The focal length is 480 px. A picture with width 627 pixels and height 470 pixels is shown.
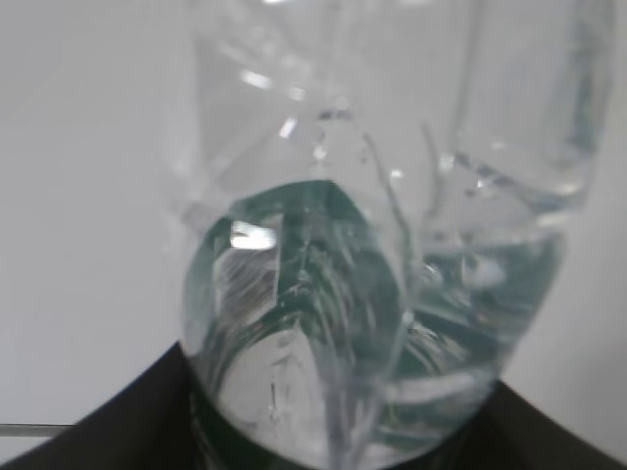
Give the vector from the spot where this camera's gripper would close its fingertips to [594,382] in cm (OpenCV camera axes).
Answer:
(13.8, 5.0, 12.2)

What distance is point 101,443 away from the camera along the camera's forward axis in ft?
0.23

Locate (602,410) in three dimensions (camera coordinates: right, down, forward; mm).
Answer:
(140, 93, 236)

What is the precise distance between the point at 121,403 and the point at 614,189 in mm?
251

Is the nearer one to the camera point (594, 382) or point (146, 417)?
point (146, 417)

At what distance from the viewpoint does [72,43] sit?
0.842ft

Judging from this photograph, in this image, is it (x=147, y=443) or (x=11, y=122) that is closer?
(x=147, y=443)

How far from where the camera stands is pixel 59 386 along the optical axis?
0.29m

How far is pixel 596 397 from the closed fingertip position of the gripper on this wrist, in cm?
19.2

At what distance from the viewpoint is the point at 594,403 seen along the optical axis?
24.2 cm

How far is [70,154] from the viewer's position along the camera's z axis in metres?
0.27

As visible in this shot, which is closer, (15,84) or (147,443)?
(147,443)

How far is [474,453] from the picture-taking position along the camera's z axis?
0.234 ft

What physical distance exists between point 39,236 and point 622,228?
1.010 feet

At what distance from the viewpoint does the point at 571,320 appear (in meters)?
0.26

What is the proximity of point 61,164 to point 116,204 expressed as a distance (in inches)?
1.40

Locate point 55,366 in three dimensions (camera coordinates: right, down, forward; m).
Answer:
(-0.155, 0.089, 0.292)

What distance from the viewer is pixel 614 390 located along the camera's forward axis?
0.23 m

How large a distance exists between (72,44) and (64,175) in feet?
0.23

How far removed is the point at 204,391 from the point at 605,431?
22.7cm

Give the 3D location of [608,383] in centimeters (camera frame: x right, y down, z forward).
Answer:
(14.2, 7.9, 23.4)

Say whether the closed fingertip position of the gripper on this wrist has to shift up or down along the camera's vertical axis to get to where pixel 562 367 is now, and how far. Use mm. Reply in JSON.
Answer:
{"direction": "down", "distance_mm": 50}

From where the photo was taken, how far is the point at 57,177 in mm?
269

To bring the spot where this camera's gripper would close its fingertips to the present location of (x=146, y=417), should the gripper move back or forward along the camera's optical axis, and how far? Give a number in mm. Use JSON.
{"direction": "back", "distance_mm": 44}

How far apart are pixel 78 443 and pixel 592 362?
250 millimetres
